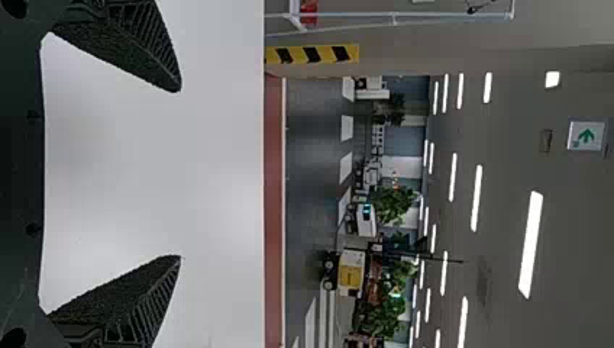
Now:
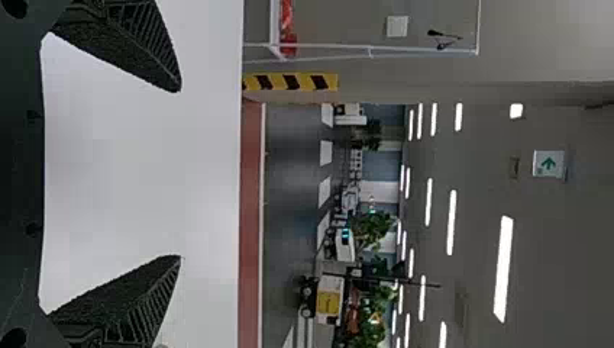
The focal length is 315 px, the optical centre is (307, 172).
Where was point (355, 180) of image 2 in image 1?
[377, 156]
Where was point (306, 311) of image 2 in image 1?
[328, 283]
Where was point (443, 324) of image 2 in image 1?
[465, 298]
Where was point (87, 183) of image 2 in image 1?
[115, 153]
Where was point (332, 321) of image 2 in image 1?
[353, 293]
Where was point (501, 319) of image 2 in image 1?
[526, 295]
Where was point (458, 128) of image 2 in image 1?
[486, 100]
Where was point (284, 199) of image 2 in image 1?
[305, 175]
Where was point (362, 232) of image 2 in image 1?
[384, 208]
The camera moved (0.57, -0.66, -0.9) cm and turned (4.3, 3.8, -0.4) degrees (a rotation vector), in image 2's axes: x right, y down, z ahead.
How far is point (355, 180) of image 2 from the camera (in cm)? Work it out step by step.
In image 1: (377, 156)
Lens distortion: small
With the camera's turn undone = (377, 156) rotated by (-4.3, -3.8, 0.4) degrees = (355, 180)
Disparity in x = 355 - 355 = 0 px, too small to triangulate
Depth by eye ≈ 1094.7 cm
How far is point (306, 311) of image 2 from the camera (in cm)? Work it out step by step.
In image 1: (328, 283)
Lens distortion: small
With the camera's turn undone = (328, 283) rotated by (-4.3, -3.8, 0.4) degrees = (307, 310)
Disparity in x = 307 - 306 = 1 px, too small to triangulate
Depth by eye ≈ 521.5 cm
